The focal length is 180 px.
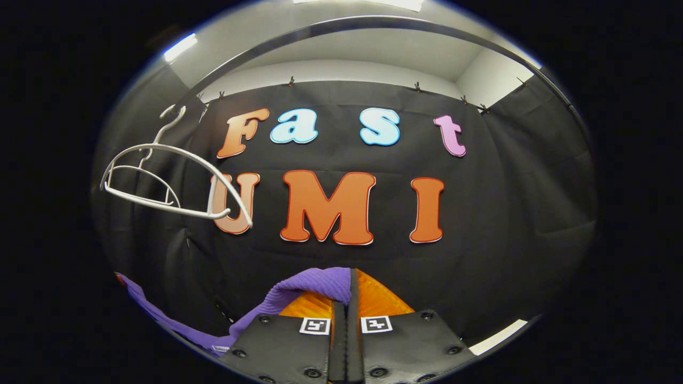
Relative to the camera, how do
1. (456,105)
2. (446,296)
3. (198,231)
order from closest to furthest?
(446,296) → (198,231) → (456,105)

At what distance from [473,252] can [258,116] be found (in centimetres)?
142.7

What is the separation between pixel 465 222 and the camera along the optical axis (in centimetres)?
68.0

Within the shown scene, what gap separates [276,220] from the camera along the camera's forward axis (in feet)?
2.26

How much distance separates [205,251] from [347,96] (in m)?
1.29

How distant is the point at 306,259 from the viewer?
0.66m

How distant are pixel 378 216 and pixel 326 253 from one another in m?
0.27

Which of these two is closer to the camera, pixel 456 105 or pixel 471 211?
pixel 471 211

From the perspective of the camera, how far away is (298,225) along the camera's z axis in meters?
0.68

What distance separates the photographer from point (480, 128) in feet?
2.57

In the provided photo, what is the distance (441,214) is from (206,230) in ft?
3.98

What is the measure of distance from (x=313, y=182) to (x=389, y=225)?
0.38 meters

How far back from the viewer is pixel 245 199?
2.319 ft

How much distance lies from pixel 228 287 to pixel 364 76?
171.8cm

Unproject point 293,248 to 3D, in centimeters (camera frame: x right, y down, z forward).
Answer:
(-20.7, 24.7, 66.6)

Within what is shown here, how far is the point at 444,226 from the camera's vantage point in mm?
678

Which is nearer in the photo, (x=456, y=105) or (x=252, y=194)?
(x=252, y=194)

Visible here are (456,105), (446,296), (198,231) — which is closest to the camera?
(446,296)

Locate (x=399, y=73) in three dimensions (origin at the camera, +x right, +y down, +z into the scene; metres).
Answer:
(0.430, -1.062, 0.927)

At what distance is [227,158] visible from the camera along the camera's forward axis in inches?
29.05

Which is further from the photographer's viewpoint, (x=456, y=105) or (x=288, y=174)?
(x=456, y=105)

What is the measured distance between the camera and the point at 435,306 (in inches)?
23.20

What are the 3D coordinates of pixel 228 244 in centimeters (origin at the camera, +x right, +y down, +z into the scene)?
(-56.6, 26.9, 68.2)
